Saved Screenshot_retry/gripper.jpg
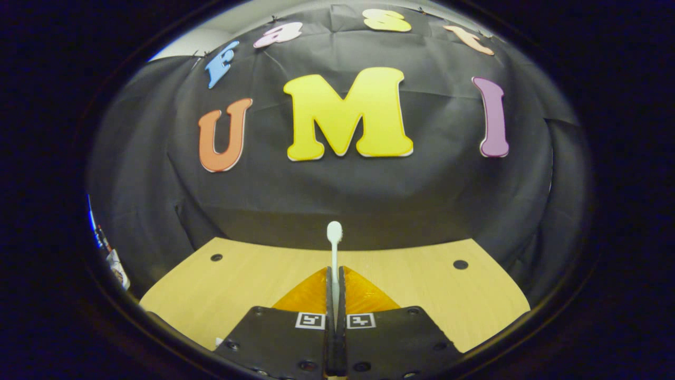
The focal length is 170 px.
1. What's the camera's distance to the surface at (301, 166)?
Depth: 19.6 inches.
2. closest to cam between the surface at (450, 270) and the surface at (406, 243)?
The nearer one is the surface at (450, 270).
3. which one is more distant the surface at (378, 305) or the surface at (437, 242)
Probably the surface at (437, 242).
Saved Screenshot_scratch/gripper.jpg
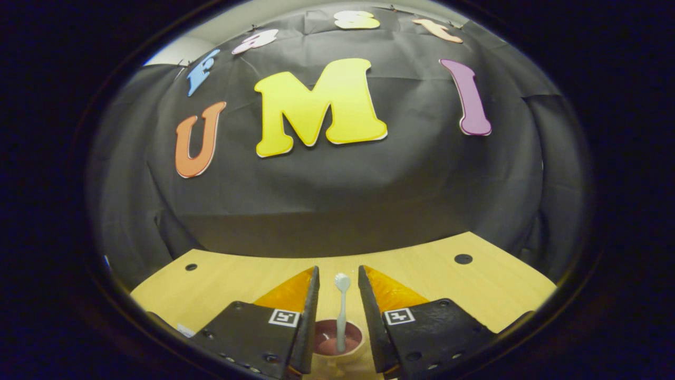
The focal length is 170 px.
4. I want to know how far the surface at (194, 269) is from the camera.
I'd estimate 15.0 inches.
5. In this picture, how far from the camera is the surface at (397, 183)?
16.8 inches, roughly.
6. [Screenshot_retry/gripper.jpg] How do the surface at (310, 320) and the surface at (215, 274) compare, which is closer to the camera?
The closer one is the surface at (310, 320).
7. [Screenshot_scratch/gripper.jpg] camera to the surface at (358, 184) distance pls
17.1 inches, roughly.
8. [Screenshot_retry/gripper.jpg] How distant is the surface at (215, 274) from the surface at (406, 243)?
~25.6 inches
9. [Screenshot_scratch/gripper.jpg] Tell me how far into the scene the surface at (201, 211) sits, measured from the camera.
Close to 19.8 inches.
